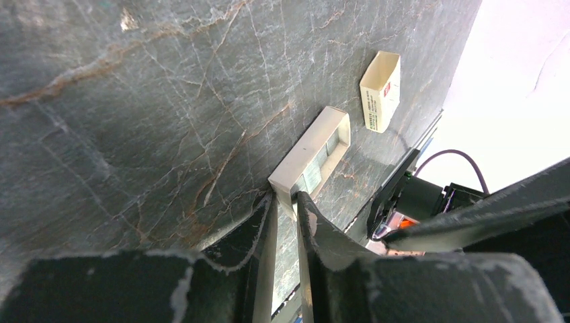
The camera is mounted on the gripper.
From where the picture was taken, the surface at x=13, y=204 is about 0.061 meters away.
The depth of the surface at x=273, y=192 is 0.148 meters.
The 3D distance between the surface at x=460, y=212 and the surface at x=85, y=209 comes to 0.132 meters.
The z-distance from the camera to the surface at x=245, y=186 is 0.129 meters.
